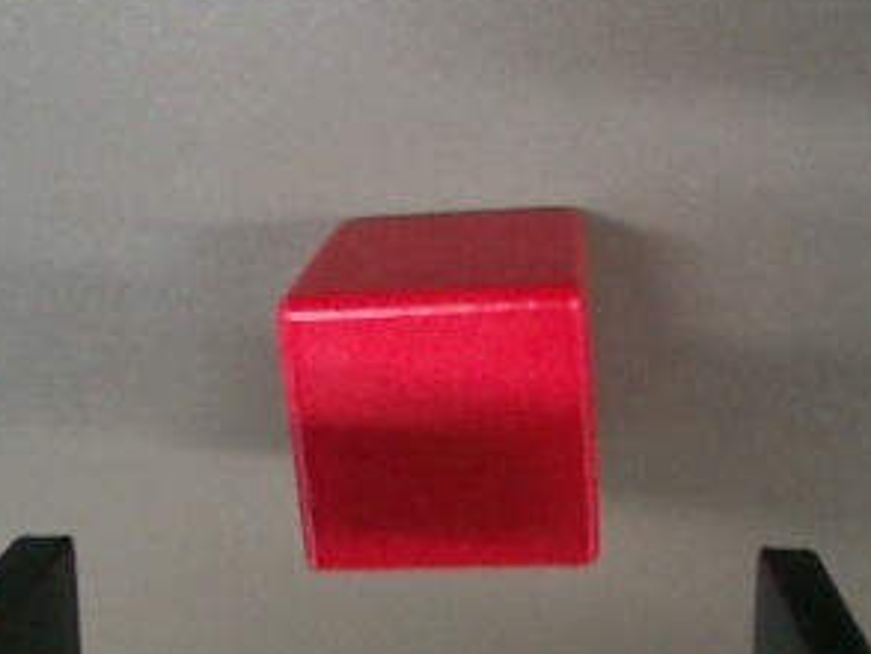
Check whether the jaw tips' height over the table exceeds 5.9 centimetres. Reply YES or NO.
YES

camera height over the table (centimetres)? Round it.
22 centimetres

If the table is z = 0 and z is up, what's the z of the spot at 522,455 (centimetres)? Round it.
5 centimetres

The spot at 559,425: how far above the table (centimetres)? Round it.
5 centimetres

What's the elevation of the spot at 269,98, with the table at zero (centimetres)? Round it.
0 centimetres

